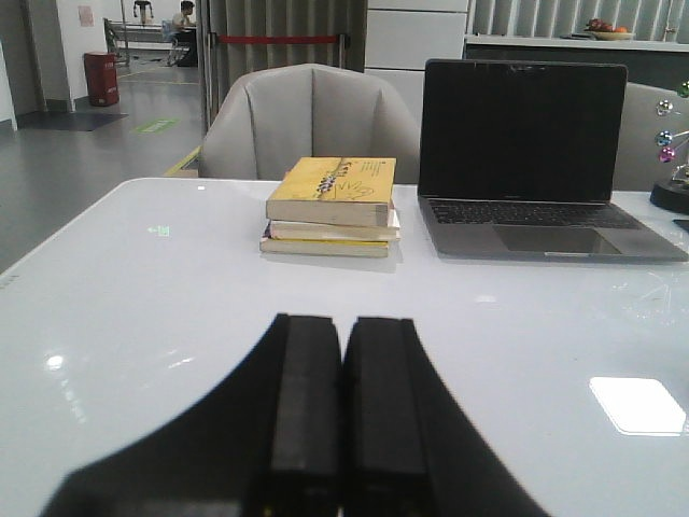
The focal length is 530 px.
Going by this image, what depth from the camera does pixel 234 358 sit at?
17.12 inches

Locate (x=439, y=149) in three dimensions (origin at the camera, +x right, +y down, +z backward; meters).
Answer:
(0.143, -0.130, -0.802)

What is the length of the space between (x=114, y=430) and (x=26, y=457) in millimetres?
52

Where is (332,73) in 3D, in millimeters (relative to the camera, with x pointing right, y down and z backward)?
(-29, -355, -1167)

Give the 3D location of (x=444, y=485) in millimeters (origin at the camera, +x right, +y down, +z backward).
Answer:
(13, 33, -69)

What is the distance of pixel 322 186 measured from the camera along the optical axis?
0.67 metres

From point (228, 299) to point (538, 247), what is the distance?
375mm

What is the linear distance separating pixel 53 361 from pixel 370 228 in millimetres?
344

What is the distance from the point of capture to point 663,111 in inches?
31.89

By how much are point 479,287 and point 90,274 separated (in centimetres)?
41.4

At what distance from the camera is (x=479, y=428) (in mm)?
368

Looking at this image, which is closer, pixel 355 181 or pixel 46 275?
pixel 46 275

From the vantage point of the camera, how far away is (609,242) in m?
0.67

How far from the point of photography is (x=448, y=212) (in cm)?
75.2

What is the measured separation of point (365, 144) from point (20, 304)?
78.0cm

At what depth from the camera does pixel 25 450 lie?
0.34 m

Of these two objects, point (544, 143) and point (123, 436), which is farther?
point (544, 143)

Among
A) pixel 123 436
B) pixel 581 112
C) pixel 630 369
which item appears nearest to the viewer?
pixel 123 436

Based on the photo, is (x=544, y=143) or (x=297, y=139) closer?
(x=544, y=143)

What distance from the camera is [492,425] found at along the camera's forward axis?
370 millimetres

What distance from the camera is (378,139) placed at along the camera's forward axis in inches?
44.51

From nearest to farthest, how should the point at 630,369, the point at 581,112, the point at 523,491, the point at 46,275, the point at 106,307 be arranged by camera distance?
the point at 523,491
the point at 630,369
the point at 106,307
the point at 46,275
the point at 581,112

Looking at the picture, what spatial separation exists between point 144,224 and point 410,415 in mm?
683
